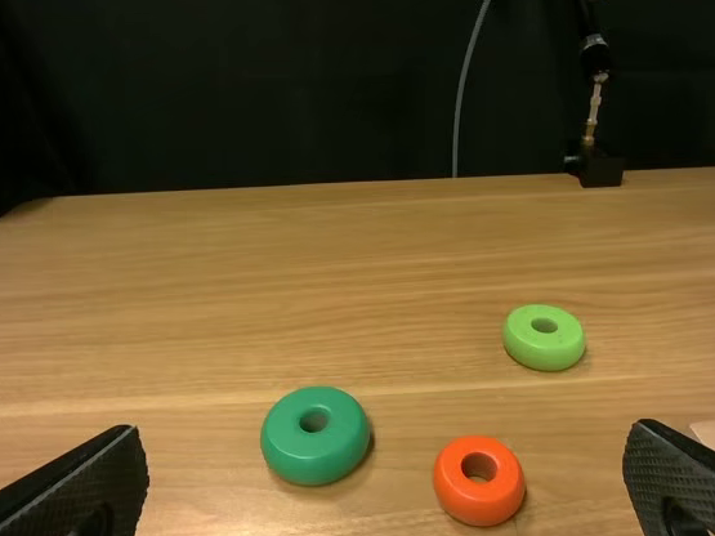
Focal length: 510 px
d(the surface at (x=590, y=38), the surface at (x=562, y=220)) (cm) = 23.1
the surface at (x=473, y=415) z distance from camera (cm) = 28.9
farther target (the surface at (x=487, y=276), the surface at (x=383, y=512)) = surface at (x=487, y=276)
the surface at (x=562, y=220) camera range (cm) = 49.9
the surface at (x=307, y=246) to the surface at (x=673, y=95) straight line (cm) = 58.5
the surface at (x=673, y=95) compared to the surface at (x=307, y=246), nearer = surface at (x=307, y=246)
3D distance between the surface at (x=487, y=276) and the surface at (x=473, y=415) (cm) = 15.6
